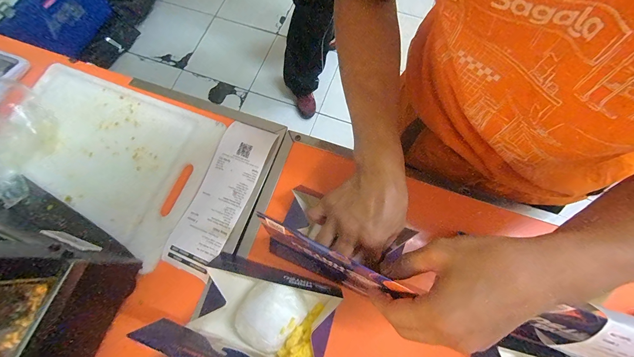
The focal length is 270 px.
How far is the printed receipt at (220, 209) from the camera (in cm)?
40.7
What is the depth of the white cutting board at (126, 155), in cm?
42.1
